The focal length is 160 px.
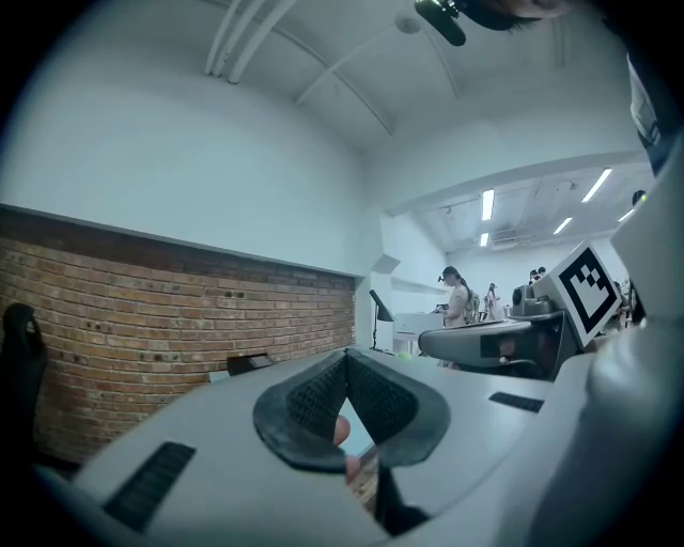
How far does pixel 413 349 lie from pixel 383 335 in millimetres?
1288

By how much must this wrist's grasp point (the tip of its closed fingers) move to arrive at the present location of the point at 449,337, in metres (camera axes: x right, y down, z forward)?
(0.084, 0.004, 0.010)

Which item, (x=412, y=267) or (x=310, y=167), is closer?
(x=310, y=167)

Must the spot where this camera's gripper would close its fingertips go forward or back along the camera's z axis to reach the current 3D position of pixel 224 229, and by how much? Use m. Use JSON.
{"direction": "forward", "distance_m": 0.600}

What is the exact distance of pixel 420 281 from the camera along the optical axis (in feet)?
9.34

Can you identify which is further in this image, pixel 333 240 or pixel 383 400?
pixel 333 240

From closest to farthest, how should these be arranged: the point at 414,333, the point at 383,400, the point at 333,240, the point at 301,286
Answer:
the point at 383,400 → the point at 301,286 → the point at 333,240 → the point at 414,333

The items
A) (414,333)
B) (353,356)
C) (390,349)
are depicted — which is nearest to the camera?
(353,356)

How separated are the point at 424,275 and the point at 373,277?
2.07 m

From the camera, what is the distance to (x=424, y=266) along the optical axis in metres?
3.18

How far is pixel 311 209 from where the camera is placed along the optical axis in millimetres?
1159

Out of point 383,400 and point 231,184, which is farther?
point 231,184

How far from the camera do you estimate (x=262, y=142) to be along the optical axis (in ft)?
2.90

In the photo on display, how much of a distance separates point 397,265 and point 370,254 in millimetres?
387

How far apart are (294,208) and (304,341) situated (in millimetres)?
949

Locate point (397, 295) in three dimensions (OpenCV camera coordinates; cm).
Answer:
(77.1, 35.1, 222.9)

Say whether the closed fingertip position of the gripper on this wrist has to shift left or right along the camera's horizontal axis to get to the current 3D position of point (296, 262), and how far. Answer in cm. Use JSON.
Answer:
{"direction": "left", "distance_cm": 30.5}

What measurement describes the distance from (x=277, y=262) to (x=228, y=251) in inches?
11.90

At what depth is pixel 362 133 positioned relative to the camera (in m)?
1.59

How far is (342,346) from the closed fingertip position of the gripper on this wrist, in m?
1.43

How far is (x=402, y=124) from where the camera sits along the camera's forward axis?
1499mm

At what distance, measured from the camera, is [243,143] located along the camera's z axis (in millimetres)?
784

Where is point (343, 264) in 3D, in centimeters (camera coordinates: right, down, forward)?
(0.6, -5.4, 133.7)

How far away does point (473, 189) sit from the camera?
44.71 inches

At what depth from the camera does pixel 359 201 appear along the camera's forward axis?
1.66 meters

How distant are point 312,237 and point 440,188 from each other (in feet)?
3.90

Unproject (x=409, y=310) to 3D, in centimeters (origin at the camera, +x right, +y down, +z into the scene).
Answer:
(109.5, 64.8, 250.0)
